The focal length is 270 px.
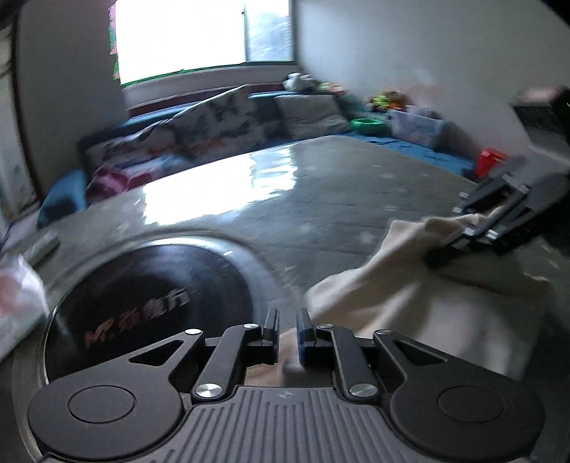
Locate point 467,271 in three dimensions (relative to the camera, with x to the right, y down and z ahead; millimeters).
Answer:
(168, 20, 202)

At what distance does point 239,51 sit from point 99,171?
2114 mm

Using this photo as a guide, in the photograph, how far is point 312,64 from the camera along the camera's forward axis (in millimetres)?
2488

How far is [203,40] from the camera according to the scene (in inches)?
77.01

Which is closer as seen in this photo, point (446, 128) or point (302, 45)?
point (446, 128)

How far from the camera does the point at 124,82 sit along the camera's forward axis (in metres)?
1.75

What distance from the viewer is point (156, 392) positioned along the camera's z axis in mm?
54

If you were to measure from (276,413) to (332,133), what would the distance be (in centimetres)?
222.3

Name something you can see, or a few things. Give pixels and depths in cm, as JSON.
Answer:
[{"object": "cream cloth", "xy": [409, 285], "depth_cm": 18.9}]

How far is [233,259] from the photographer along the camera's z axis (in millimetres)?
266

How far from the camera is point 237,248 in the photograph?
28.0 cm

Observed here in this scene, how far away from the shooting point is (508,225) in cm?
13.5

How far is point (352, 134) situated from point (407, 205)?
1.87 meters

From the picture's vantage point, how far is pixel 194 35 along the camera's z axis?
6.139 feet

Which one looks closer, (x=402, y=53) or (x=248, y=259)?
(x=248, y=259)

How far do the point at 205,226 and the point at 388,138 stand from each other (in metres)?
2.07

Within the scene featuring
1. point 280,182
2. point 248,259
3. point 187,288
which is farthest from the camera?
point 280,182

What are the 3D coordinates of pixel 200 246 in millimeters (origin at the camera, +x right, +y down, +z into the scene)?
(-97, -4, 286)
